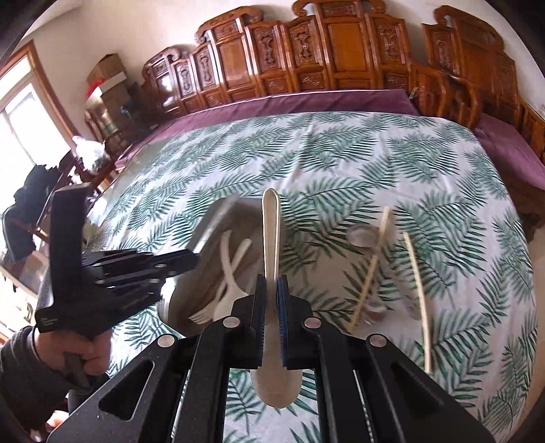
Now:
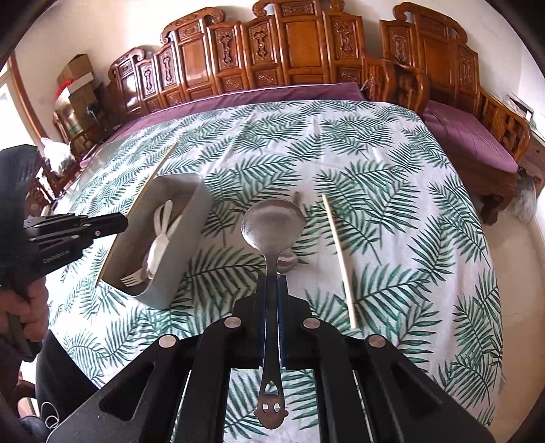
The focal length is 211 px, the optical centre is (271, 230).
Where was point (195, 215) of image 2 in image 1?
hidden
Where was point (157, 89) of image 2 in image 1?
[195, 89]
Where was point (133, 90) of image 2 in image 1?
[169, 90]
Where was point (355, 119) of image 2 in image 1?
[419, 138]
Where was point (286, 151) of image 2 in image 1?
[359, 174]
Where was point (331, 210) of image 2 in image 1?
[413, 250]
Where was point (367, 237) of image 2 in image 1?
[444, 281]
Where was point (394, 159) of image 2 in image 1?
[463, 190]
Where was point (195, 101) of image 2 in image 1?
[238, 102]
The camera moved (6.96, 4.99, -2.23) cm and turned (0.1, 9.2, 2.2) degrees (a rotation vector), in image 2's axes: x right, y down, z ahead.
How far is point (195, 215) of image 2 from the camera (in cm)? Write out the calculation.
Match in image 1: hidden, so can't triangulate
Depth by eye ≈ 28.5 cm
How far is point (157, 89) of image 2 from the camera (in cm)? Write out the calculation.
Match in image 1: (195, 89)
Lens distortion: too large to triangulate
Depth by eye ≈ 115.4 cm
